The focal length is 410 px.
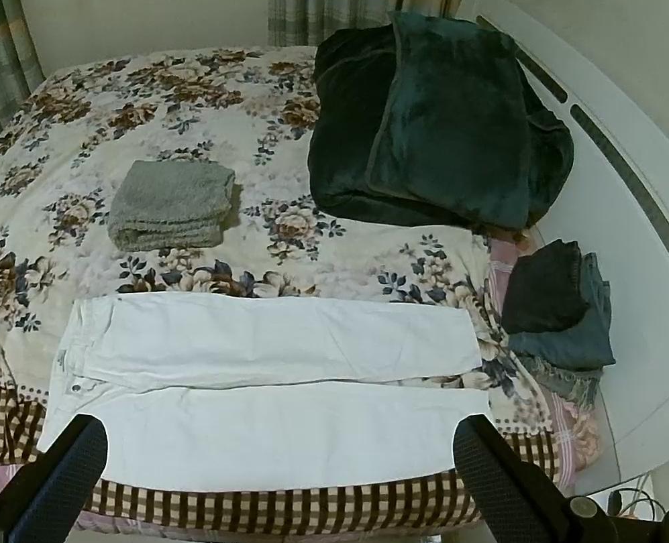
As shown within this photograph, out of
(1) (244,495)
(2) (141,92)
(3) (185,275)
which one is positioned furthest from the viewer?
(2) (141,92)

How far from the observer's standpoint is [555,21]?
3.547 ft

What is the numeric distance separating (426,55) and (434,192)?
0.431 metres

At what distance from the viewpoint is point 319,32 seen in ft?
6.136

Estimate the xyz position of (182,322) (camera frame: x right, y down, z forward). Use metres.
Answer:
(-0.325, 0.107, 0.850)

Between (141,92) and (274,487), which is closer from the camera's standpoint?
(274,487)

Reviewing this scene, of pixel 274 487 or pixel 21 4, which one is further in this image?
pixel 21 4

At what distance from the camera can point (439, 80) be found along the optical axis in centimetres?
103.7

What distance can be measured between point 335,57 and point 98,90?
3.409 ft

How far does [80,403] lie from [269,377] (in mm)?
398

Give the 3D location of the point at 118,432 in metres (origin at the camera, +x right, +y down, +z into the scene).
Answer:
(-0.410, 0.307, 0.681)

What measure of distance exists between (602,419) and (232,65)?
1819 mm

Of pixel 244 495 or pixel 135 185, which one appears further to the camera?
pixel 135 185

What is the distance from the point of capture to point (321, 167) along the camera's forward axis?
1082 mm

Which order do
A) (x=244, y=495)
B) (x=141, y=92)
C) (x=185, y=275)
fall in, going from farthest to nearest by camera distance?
1. (x=141, y=92)
2. (x=185, y=275)
3. (x=244, y=495)

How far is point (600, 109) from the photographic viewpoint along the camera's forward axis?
3.118 feet

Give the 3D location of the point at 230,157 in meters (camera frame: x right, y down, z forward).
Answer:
(-0.307, -0.351, 1.210)

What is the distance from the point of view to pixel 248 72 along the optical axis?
5.099 ft

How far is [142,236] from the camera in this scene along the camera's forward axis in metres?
0.941

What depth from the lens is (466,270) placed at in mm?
1049

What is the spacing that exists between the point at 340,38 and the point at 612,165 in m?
0.955

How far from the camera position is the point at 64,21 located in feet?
5.344

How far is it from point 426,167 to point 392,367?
1.611ft
